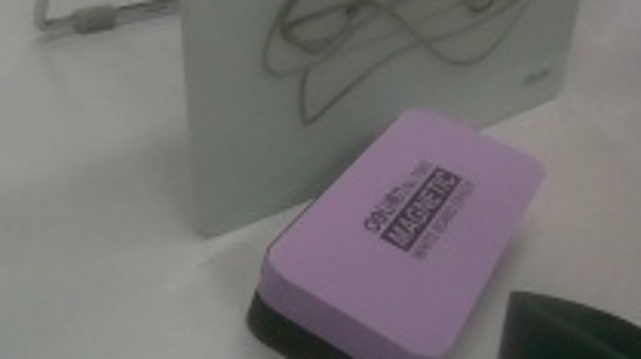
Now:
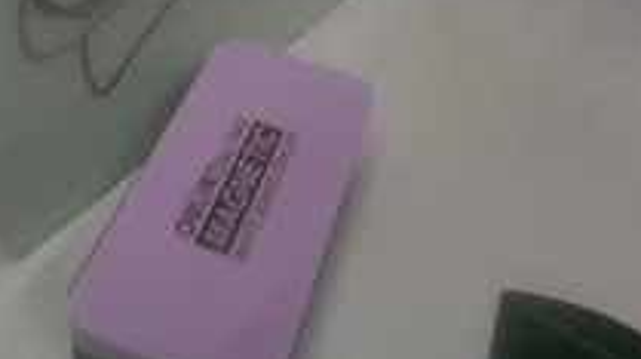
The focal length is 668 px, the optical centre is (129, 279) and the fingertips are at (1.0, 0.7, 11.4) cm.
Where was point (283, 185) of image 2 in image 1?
[459, 216]
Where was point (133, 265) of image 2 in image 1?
[325, 240]
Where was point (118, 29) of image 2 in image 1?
[333, 72]
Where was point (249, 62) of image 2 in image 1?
[435, 125]
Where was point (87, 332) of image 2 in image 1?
[281, 276]
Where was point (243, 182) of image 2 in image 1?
[424, 205]
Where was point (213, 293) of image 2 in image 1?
[394, 273]
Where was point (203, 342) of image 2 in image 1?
[385, 304]
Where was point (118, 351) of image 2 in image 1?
[305, 299]
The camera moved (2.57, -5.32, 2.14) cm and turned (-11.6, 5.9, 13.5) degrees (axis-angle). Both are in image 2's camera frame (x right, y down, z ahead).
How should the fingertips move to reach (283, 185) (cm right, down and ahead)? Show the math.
Match in image 1: (459, 216)
Lens distortion: small
With the camera's turn undone = (459, 216) rotated by (11.6, -5.9, -13.5) degrees = (353, 13)
Shift in y = 13 - 185 = -172 px
Pixels from centre = 13 - 279 = -266 px
Depth = (focal length * move down - pixels from centre * move ahead) / shift = (668 * (-5.32) - (-266) * 2.14) / (-172) = (-3553.76 - (-569.24)) / (-172) = -2984.52 / (-172) = 17.4 cm
Right of the camera = (x - centre x) * depth / focal length = (283 - 129) * 17.4 / 668 = 4.0 cm
Down from the camera = (y - centre y) * depth / focal length = (185 - 279) * 17.4 / 668 = -2.4 cm
Offset = (right, down, depth) - fingertips = (4.0, -2.4, 17.4) - (1.0, 0.7, 11.4) = (3.0, -3.1, 6.0) cm
Between the fingers? no
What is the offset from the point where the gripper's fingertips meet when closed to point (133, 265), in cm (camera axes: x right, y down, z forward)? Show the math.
Match in image 1: (325, 240)
Lens distortion: small
With the camera's turn undone = (325, 240) rotated by (11.6, -5.9, -13.5) degrees = (228, 66)
Shift in y = 66 - 265 = -199 px
Pixels from centre = 66 - 279 = -213 px
Depth = (focal length * move down - pixels from centre * move ahead) / shift = (668 * (-5.32) - (-213) * 2.14) / (-199) = (-3553.76 - (-455.82)) / (-199) = -3097.94 / (-199) = 15.6 cm
Right of the camera = (x - centre x) * depth / focal length = (133 - 129) * 15.6 / 668 = 0.1 cm
Down from the camera = (y - centre y) * depth / focal length = (265 - 279) * 15.6 / 668 = -0.3 cm
Offset = (right, down, depth) - fingertips = (0.1, -0.3, 15.6) - (1.0, 0.7, 11.4) = (-0.9, -1.0, 4.2) cm
Between the fingers? no
